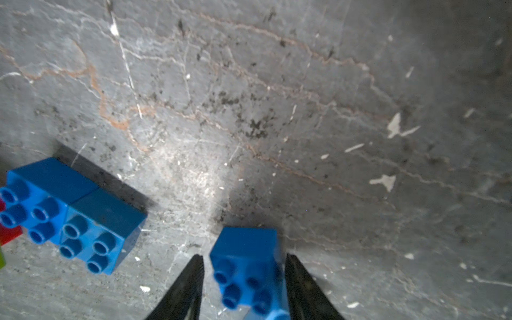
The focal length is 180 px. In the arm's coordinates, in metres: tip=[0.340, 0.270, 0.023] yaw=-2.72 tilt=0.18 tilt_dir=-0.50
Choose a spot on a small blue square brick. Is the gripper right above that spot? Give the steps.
Small blue square brick: at (246, 249)
Going straight down, the gripper lands at: (248, 262)
Error right in the image ≈ -0.001 m
Error up in the image ≈ 0.012 m
Image right, in the arm's axes = (cos(yaw), sin(yaw)) = (cos(-2.72), sin(-2.72)) = (-0.912, -0.409)
Image up, in the arm's axes = (-sin(yaw), cos(yaw)) = (0.409, -0.912)
Move = error right × image right + error up × image up = -0.001 × (-0.912, -0.409) + 0.012 × (0.409, -0.912) = (0.006, -0.011) m
New position = tip + move = (0.340, 0.270) + (0.006, -0.011) = (0.346, 0.259) m
Distance to move = √(0.006² + (-0.011)²) = 0.013 m
Lined up (within 0.02 m)? 0.013 < 0.02, so yes
